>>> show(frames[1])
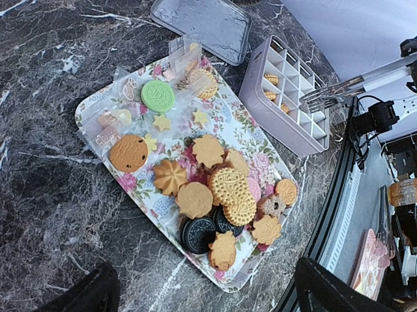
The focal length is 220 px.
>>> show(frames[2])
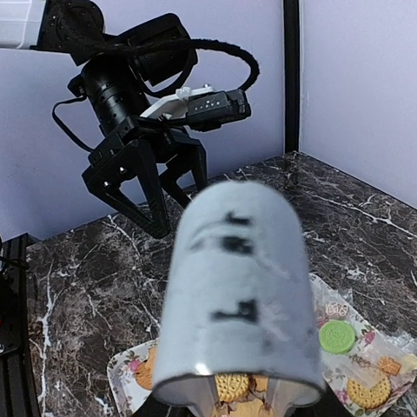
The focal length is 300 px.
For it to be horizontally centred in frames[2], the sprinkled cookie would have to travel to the left.
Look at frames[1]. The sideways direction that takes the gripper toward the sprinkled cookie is left.
